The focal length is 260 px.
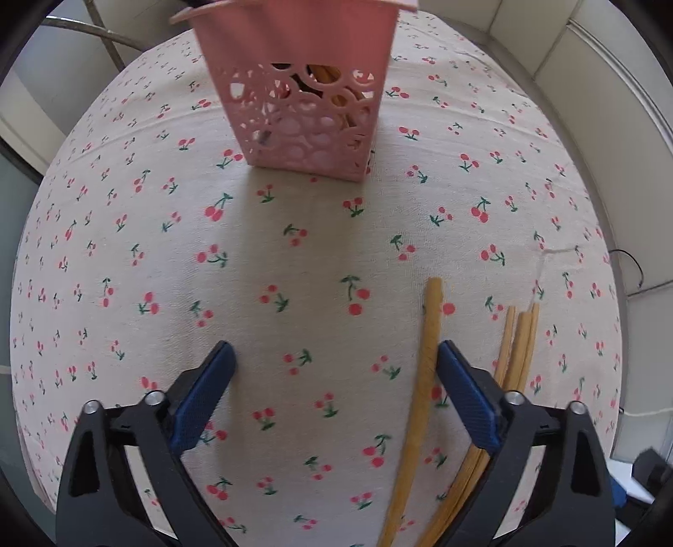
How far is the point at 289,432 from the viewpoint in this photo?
10.4 centimetres

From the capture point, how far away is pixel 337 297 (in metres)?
0.120

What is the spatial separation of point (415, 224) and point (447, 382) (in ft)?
0.261

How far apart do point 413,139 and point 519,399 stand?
0.153 m

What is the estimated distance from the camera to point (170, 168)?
136mm

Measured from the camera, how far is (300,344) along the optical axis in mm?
114

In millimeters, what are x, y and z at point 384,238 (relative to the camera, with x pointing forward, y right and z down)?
(128, 24, -18)

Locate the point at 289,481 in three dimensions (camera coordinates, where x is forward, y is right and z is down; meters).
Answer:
(0.096, -0.023, 0.102)

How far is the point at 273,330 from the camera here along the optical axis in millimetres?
115

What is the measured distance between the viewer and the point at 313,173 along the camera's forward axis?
5.36 inches

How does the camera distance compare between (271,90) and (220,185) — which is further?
(220,185)

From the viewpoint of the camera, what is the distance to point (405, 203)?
0.436 feet

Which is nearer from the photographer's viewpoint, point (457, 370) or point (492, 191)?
point (457, 370)

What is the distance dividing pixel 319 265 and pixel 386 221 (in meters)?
0.041

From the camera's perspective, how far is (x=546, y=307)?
12.1 centimetres

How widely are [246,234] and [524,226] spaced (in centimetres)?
16.8
